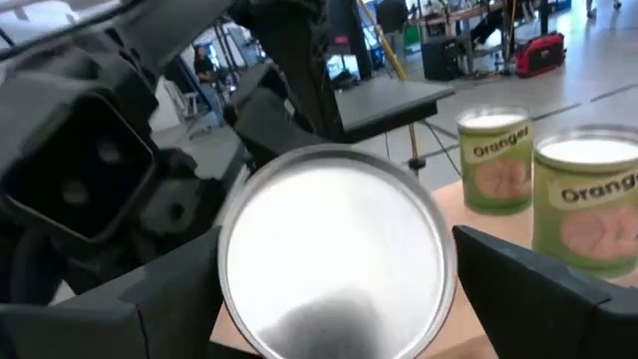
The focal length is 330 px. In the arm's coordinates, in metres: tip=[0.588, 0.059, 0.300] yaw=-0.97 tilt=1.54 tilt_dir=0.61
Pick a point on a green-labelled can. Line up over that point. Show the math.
Green-labelled can: pixel (494, 128)
Spot straight below the gripper: (347, 237)
Offset right in the picture ≈ 0.144 m
Offset up in the picture ≈ 0.196 m
Picture right, in the arm's axes = (cos(yaw), sin(yaw)) = (cos(-0.97), sin(-0.97)) = (0.565, -0.825)
Picture up, in the arm's axes = (-sin(yaw), cos(yaw)) = (0.825, 0.565)
Move = offset right * picture right + offset up * picture up = 0.144 * (0.565, -0.825) + 0.196 * (0.825, 0.565) = (0.243, -0.008) m
Target = tip + move = (0.588, 0.059) + (0.243, -0.008) = (0.831, 0.051) m
Length of the move = sqrt(0.243^2 + (-0.008)^2) = 0.243 m
Lined up already (within 0.02 m)? 0.243 >= 0.02, so no
